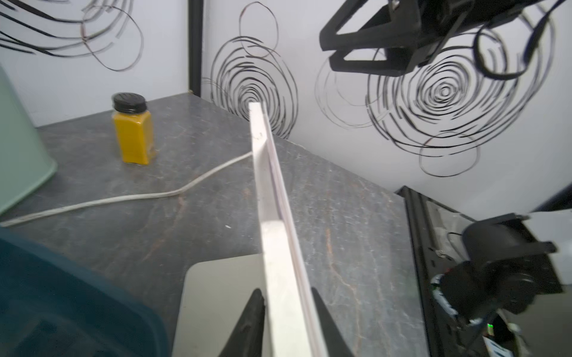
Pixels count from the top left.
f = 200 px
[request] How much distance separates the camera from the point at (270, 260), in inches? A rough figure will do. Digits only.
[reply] 3
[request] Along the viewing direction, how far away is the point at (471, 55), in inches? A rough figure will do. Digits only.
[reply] 16
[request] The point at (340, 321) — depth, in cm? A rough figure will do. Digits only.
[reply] 26
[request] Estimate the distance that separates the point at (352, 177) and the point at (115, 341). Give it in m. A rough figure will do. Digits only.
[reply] 0.51
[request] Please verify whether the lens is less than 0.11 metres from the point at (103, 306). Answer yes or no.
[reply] No.
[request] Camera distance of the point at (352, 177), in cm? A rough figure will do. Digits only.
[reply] 54
